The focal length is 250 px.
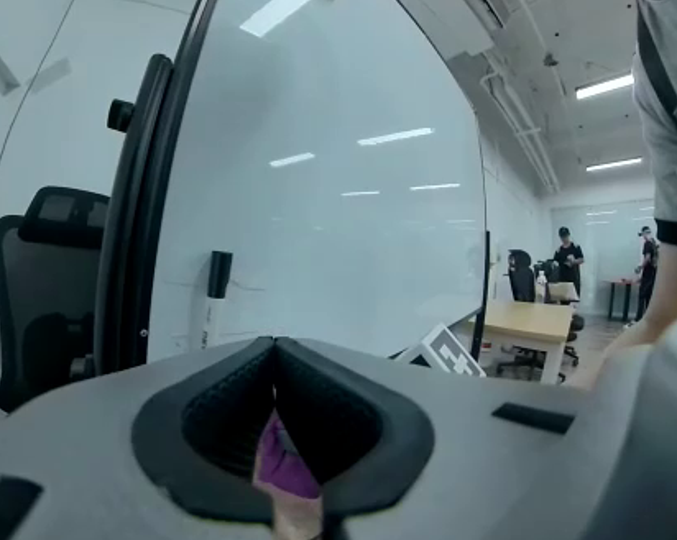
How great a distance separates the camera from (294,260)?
0.849ft

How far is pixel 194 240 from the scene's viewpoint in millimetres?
173

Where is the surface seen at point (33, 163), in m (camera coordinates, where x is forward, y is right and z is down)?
(0.374, -0.968, -0.304)

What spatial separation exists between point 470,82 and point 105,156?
142.26 inches

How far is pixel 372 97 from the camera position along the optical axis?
1.146ft

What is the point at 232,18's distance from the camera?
156mm

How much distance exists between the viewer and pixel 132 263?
0.439ft

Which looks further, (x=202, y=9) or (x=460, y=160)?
(x=460, y=160)

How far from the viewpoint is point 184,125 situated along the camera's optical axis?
0.148 m

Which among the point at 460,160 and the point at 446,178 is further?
the point at 460,160

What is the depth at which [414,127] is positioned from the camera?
0.476 m

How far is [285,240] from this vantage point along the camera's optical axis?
24.6 cm

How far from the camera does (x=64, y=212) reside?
0.390 metres

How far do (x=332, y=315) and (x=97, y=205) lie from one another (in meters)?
0.692

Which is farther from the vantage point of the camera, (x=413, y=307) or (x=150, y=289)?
(x=413, y=307)

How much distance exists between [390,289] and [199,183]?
334 millimetres

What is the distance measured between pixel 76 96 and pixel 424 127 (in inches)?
45.12

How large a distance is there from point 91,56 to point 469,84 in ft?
11.770

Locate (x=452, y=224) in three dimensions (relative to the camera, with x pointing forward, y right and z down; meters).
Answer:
(0.671, 0.307, -0.112)

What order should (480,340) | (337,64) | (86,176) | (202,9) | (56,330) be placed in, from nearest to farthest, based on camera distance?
(202,9) < (337,64) < (56,330) < (86,176) < (480,340)

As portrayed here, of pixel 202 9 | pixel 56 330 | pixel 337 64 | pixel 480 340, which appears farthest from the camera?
pixel 480 340

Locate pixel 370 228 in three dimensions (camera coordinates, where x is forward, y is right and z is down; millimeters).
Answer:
(363, 46, -57)

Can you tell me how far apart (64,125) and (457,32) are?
2.650 meters
